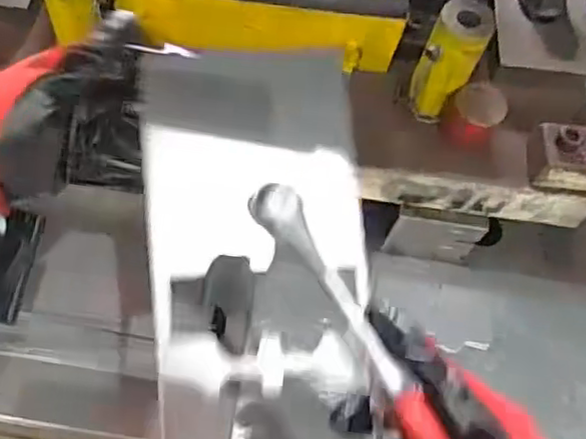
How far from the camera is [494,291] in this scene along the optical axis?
64.9 centimetres

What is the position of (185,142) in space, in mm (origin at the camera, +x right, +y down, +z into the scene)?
(-61, -44, 365)

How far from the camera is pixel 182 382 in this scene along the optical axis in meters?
0.356

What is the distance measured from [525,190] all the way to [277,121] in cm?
25.7

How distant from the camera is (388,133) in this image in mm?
567

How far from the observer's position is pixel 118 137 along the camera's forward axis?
415 mm

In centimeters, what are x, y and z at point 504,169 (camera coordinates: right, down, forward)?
(17.0, -4.2, 56.2)

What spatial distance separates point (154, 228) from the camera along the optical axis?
36.3 cm

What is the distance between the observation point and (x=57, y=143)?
0.377m

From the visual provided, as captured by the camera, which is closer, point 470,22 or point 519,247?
point 470,22

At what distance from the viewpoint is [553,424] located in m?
0.605

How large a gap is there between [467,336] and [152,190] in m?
0.377

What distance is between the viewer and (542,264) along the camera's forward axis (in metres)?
0.674

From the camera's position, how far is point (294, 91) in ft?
1.265

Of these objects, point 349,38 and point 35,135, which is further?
point 349,38

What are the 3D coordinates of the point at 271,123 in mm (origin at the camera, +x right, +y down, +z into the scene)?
(-13, -57, 387)

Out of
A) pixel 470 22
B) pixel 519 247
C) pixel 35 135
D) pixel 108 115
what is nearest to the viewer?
pixel 35 135

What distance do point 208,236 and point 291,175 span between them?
0.059 metres

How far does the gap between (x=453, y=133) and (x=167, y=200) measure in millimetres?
280

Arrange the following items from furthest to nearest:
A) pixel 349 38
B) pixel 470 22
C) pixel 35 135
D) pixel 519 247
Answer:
pixel 519 247, pixel 349 38, pixel 470 22, pixel 35 135

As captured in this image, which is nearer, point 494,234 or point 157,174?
point 157,174

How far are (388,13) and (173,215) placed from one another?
261mm
